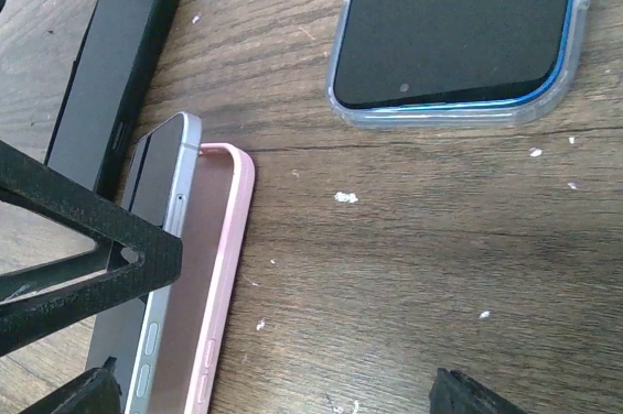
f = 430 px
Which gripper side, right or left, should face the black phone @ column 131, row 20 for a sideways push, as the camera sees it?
Left.
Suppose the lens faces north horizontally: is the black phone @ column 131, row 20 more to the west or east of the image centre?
West.
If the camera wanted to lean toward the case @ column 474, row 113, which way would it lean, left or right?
Right.
